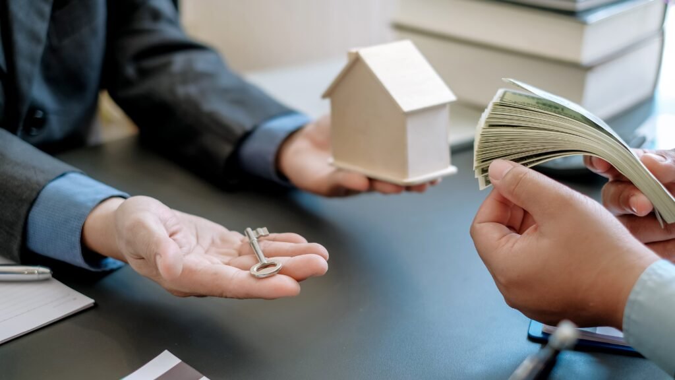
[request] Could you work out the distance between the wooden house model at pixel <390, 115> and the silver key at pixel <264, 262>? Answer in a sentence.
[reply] It comes to 17.6 cm.
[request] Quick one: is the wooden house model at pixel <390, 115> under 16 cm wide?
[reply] Yes
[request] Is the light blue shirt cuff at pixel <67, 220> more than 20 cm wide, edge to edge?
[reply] No
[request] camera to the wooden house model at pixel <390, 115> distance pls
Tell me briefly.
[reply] Looks like 82.9 cm.
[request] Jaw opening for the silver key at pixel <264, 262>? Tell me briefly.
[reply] About 2.0 cm.
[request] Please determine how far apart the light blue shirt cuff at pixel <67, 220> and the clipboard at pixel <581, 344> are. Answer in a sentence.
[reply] It comes to 40.7 cm.
